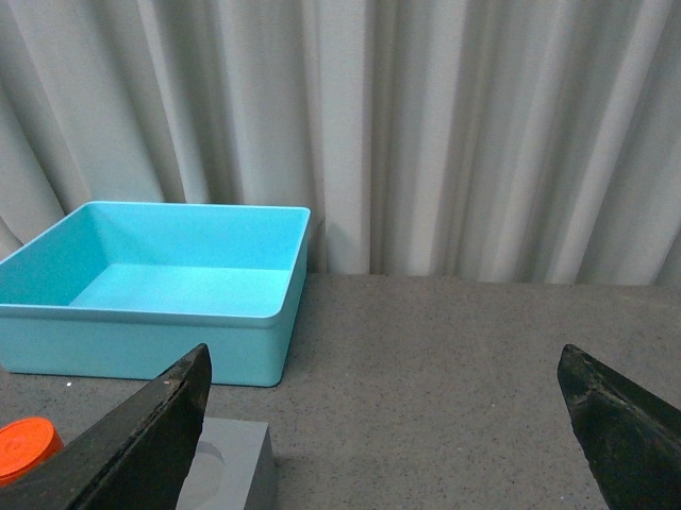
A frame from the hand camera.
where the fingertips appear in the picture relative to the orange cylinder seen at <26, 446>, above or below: above
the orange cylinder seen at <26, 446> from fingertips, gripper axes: left 222 mm, down 182 mm, forward 106 mm
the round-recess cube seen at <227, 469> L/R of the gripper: left
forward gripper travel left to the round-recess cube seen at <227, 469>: 93 mm
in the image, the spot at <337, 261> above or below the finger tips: above
